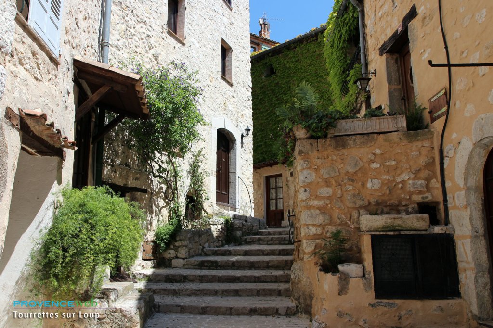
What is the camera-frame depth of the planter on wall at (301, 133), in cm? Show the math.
Edges: (293, 132), (310, 132)
Physical size across the view: about 21.0 cm
Size in the image = 310 - 293 = 17 px
Focal length: about 390 px
Depth = focal length * physical size / size in the image = 390 * 21.0 / 17 = 481.8 cm
